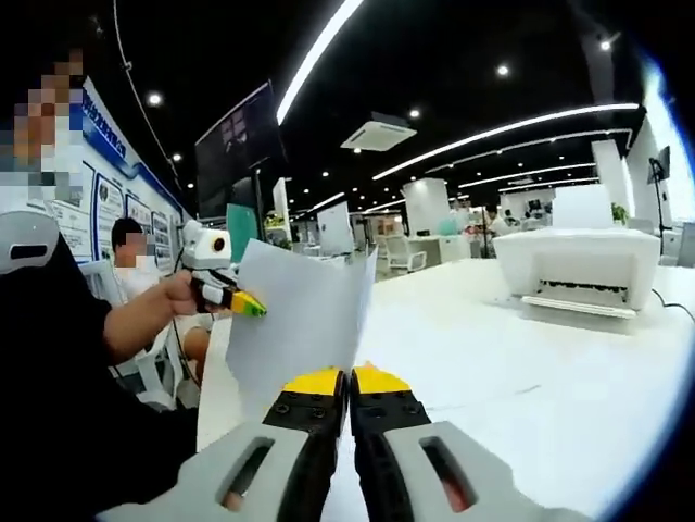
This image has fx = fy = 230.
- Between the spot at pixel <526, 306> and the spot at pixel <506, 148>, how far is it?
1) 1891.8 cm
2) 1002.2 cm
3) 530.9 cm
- 3
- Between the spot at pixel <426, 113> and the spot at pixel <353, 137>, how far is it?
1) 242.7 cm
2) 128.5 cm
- 2
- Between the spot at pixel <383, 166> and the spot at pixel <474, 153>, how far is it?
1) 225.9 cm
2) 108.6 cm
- 1
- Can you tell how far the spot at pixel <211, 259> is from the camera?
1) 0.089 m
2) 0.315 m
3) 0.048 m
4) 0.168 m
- 2
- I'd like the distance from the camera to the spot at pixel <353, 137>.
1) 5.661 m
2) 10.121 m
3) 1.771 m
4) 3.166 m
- 4
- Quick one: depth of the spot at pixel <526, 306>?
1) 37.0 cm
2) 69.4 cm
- 1
